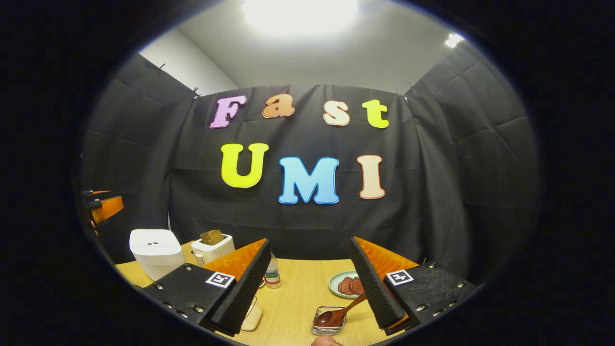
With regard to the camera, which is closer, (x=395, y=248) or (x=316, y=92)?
(x=395, y=248)

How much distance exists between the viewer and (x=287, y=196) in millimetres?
879

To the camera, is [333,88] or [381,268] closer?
[381,268]

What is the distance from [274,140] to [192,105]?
97.3 centimetres

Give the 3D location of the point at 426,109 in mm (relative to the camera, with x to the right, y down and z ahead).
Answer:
(884, -553, 790)

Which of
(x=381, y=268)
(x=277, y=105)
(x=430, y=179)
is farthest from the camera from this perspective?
(x=277, y=105)

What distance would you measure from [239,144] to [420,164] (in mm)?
1231

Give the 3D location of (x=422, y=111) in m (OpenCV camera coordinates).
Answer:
(0.872, -0.550, 0.837)

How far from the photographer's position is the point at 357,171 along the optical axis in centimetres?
89.3

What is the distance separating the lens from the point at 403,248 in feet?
2.37

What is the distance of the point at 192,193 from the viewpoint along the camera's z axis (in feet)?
2.75

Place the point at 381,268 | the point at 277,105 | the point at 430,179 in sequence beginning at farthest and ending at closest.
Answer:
the point at 277,105, the point at 430,179, the point at 381,268

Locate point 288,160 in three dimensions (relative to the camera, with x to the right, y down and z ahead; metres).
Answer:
(-0.123, -0.101, 0.918)

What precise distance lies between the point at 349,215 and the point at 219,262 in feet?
2.75

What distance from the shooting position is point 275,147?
3.041 feet

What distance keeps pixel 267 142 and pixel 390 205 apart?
0.88 m

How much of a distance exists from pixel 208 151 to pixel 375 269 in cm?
112.2

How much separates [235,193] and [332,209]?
597 millimetres

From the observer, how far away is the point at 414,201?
807 millimetres

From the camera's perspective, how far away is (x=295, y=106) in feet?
3.22

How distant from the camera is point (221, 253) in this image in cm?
49.6

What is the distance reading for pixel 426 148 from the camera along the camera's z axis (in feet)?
2.65
